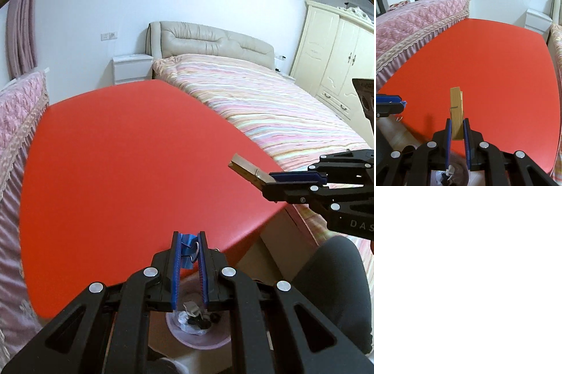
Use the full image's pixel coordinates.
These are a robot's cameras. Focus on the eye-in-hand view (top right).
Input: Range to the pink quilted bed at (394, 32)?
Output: 13 inches.
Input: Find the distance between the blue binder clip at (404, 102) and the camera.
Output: 6 inches.
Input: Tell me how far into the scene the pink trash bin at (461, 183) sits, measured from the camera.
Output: 18 inches.
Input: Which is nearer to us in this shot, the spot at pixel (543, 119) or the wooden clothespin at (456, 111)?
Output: The wooden clothespin at (456, 111).
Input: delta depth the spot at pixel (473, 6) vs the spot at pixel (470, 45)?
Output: 48 inches.
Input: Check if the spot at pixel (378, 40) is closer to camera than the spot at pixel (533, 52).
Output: Yes.
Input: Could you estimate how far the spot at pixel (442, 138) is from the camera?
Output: 4 inches.
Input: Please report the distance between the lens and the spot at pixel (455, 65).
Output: 14 inches.
